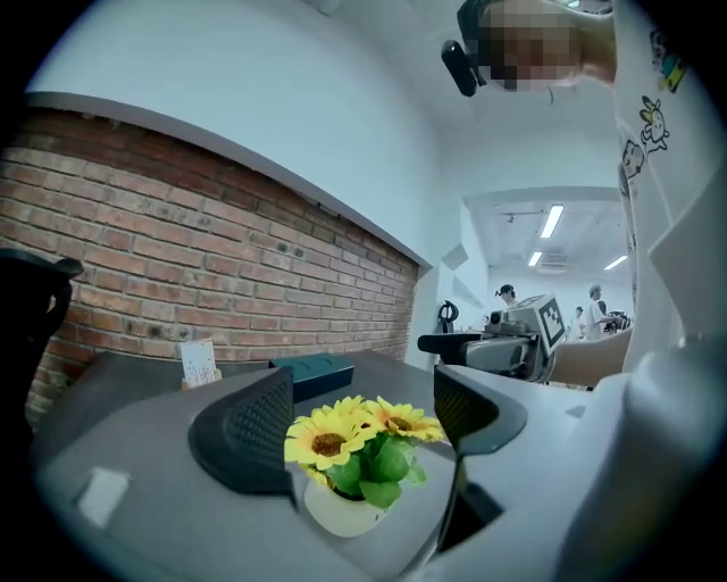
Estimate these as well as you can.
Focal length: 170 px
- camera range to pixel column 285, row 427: 7 centimetres
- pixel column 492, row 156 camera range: 116 centimetres
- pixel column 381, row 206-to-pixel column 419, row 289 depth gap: 59 centimetres
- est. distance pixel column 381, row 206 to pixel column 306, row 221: 38 centimetres
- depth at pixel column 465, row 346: 14 centimetres
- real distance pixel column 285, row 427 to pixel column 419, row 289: 142 centimetres
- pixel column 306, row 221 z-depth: 66 centimetres
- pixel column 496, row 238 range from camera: 338 centimetres
